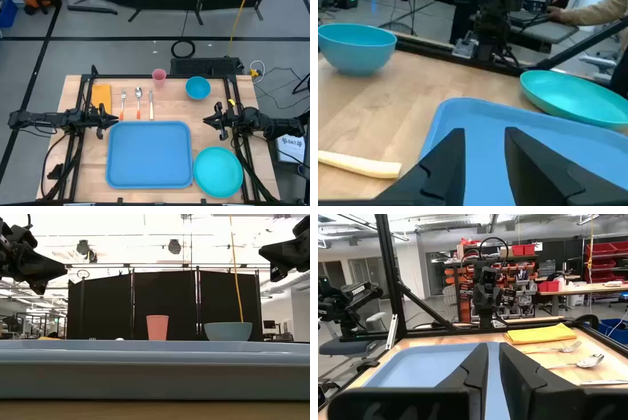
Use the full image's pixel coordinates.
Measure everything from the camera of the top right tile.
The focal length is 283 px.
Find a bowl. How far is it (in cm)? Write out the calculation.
Pixel: (356, 45)
Edges: (319, 47), (393, 52)
Size in the image = √((393 − 319)² + (52 − 47)²) = 74 px
Actual size ≈ 13.3 cm
Depth = focal length × actual size / size in the image = 283 × 13.3 / 74 = 50.9 cm
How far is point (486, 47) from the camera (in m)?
0.736
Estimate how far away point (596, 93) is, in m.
0.710
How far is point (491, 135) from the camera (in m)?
0.453
